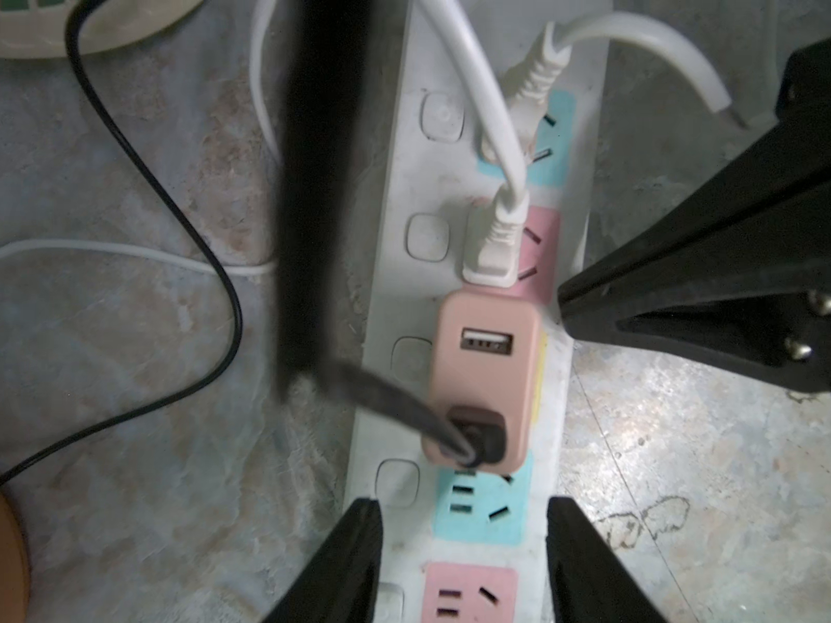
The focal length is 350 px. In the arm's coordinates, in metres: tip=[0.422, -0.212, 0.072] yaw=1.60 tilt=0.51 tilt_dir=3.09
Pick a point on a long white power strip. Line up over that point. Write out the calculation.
Long white power strip: at (454, 548)
Where the gripper would land: (460, 466)
Offset right in the image ≈ -0.002 m
Offset up in the image ≈ -0.028 m
Image right, in the arm's axes = (cos(yaw), sin(yaw)) = (cos(1.60), sin(1.60)) = (-0.029, 1.000)
Image up, in the arm's axes = (-sin(yaw), cos(yaw)) = (-1.000, -0.029)
Move = offset right * image right + offset up * image up = -0.002 * (-0.029, 1.000) + (-0.028) * (-1.000, -0.029) = (0.028, -0.001) m
New position = tip + move = (0.422, -0.212) + (0.028, -0.001) = (0.450, -0.213) m
Length of the move = sqrt(0.028^2 + (-0.001)^2) = 0.028 m
Lined up before moving (within 0.02 m)? 0.028 >= 0.02, so no
